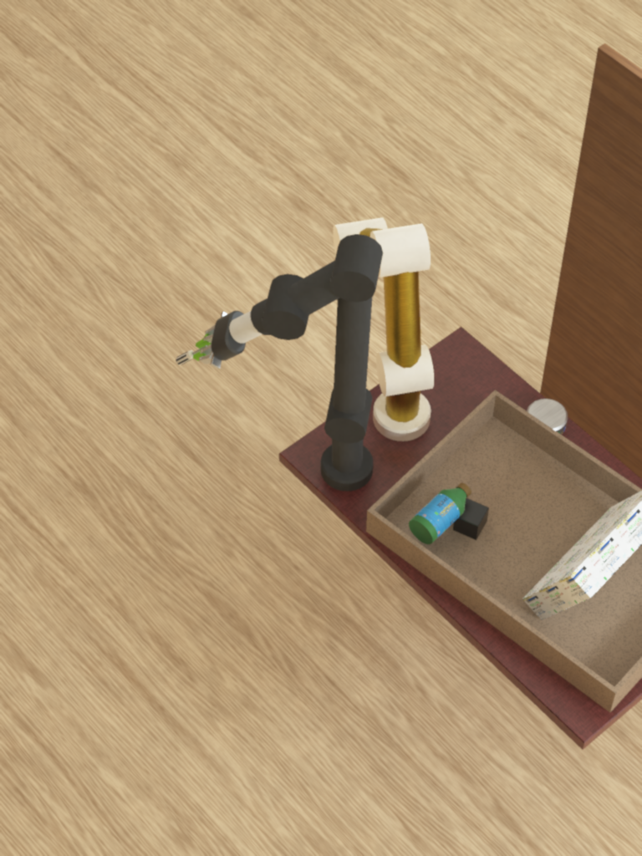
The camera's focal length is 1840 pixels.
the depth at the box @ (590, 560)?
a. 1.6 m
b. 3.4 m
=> b
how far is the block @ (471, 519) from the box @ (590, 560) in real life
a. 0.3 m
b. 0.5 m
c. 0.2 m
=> a
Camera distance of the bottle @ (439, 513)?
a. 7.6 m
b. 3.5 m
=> b
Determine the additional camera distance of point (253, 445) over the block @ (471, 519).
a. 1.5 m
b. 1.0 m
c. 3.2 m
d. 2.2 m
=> b
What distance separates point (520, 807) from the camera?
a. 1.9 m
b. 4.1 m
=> b
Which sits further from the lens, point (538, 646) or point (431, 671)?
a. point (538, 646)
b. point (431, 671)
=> b
